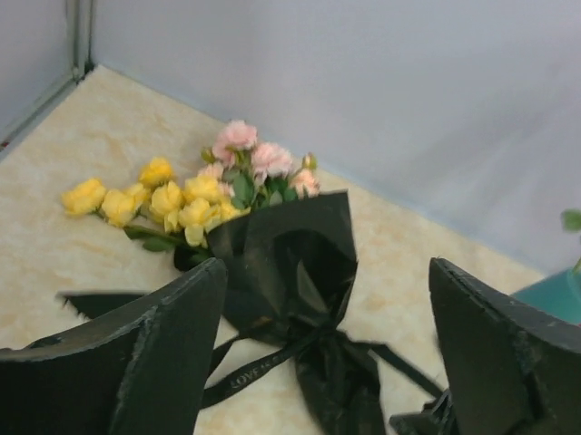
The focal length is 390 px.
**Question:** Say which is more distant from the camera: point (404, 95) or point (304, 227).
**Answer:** Point (404, 95).

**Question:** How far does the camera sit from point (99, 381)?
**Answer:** ~7.1 centimetres.

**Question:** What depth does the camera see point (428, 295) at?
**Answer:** ~70.0 centimetres.

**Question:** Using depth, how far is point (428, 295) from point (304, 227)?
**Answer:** ~31.5 centimetres.

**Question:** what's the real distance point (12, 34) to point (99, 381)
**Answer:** ~62.2 centimetres.

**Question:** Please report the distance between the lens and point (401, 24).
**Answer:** ~57.7 centimetres.

